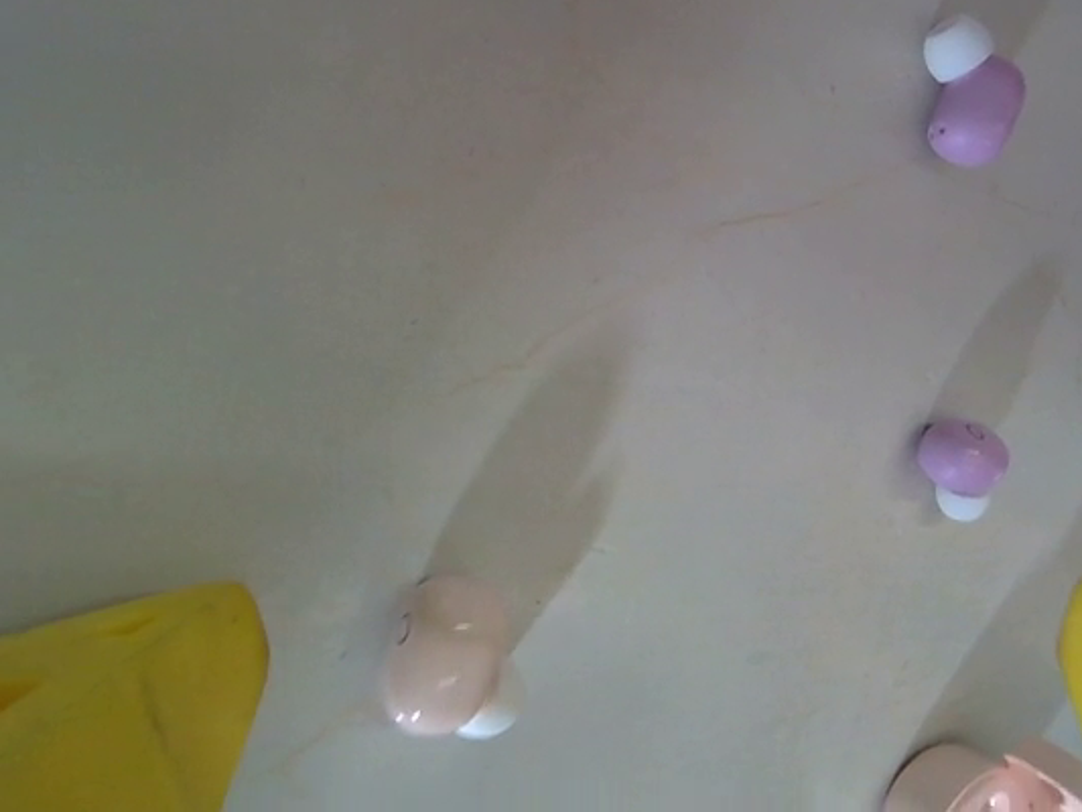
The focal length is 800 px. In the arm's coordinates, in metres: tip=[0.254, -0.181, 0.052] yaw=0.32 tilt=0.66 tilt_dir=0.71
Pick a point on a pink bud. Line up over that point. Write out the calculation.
Pink bud: pixel (447, 656)
Spot straight below the gripper: (520, 512)
Offset right in the image ≈ -0.014 m
Offset up in the image ≈ -0.017 m
Image right, in the arm's axes = (cos(yaw), sin(yaw)) = (cos(0.32), sin(0.32)) = (0.949, 0.315)
Image up, in the arm's axes = (-sin(yaw), cos(yaw)) = (-0.315, 0.949)
Move = offset right * image right + offset up * image up = -0.014 * (0.949, 0.315) + (-0.017) * (-0.315, 0.949) = (-0.008, -0.021) m
Target = tip + move = (0.254, -0.181) + (-0.008, -0.021) = (0.246, -0.202) m
Distance to move = sqrt((-0.008)^2 + (-0.021)^2) = 0.022 m
Lined up to begin with (within 0.02 m)? 0.022 >= 0.02, so no
